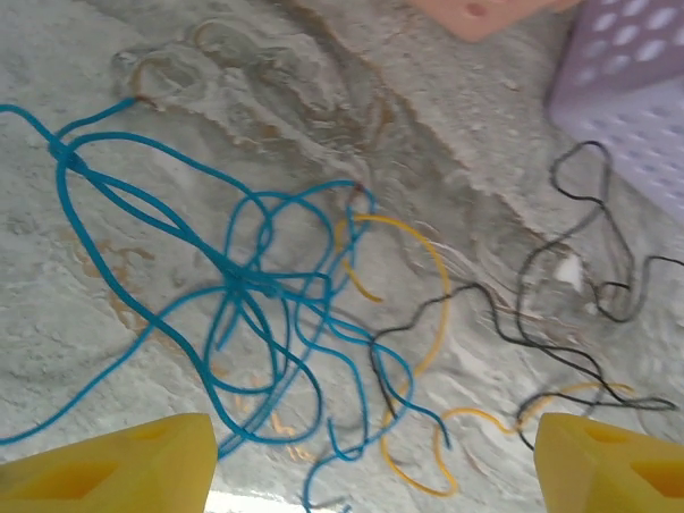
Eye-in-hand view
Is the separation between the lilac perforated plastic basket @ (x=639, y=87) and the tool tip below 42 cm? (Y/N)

Y

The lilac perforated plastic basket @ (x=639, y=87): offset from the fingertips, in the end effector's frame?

10.5 cm to the right; 6.2 cm up; 12.1 cm forward

